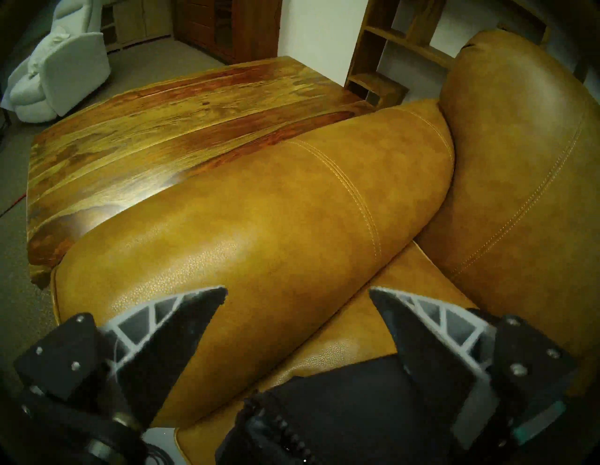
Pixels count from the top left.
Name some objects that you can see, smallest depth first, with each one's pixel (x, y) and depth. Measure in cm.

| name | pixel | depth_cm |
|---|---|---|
| brown leather sofa | [485, 195] | 37.4 |
| wooden shelf | [444, 60] | 92.1 |
| wooden shelf | [390, 92] | 126.1 |
| brown wooden cabinet | [233, 31] | 164.5 |

